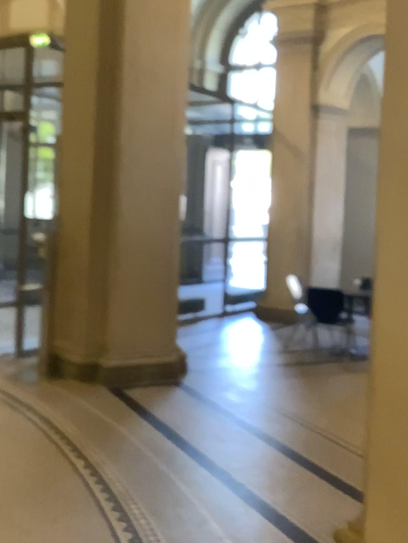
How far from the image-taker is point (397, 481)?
2582 millimetres

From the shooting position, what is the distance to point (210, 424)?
5.07 meters

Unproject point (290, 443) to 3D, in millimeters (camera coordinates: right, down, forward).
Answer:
(589, 1160, 4782)

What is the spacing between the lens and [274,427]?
200 inches

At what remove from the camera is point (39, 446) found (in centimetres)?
456

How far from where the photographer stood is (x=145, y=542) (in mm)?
3385

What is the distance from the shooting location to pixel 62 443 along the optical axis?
4627 mm

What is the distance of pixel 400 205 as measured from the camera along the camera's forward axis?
100 inches

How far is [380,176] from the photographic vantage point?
8.81 ft

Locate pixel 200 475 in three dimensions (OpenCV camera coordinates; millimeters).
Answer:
(-18, 1205, 4219)

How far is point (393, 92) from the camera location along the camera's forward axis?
258 centimetres

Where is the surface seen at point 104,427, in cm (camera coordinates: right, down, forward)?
(-69, 107, 493)
